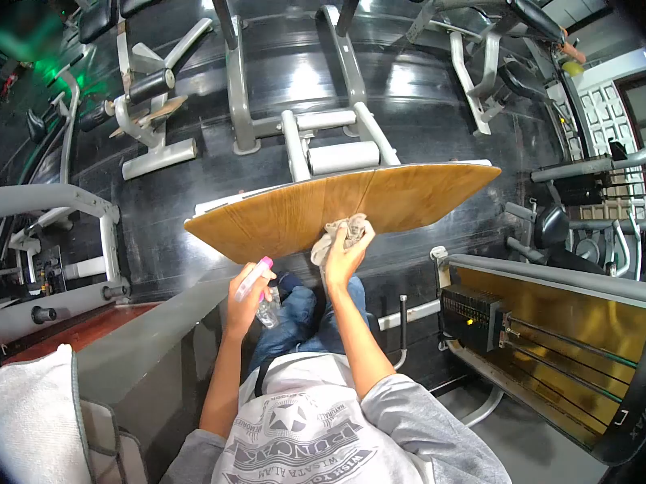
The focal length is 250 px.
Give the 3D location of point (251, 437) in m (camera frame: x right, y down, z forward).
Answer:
(-0.096, 0.264, 0.248)

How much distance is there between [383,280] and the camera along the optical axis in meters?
1.360

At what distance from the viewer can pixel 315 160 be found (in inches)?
18.54

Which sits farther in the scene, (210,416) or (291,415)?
(210,416)

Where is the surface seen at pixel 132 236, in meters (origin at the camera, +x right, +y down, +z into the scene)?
(-1.116, -0.042, 1.141)

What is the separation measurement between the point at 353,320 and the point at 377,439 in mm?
222

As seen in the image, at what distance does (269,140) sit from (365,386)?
4.000ft

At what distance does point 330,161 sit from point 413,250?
1014mm

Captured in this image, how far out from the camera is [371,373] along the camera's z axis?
37.3 cm

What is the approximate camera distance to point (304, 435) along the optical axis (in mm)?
251

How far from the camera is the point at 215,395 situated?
33.0 cm

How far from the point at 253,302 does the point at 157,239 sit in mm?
1127

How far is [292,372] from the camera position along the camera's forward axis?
0.429 meters

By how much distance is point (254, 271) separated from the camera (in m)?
0.390

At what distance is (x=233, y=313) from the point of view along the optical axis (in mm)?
372

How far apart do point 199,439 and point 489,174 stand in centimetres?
68.9

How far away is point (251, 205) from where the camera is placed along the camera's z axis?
33.2 centimetres

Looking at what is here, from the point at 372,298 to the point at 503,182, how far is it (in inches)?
47.45

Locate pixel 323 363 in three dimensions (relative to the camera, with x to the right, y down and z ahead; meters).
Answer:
(0.002, 0.242, 0.452)
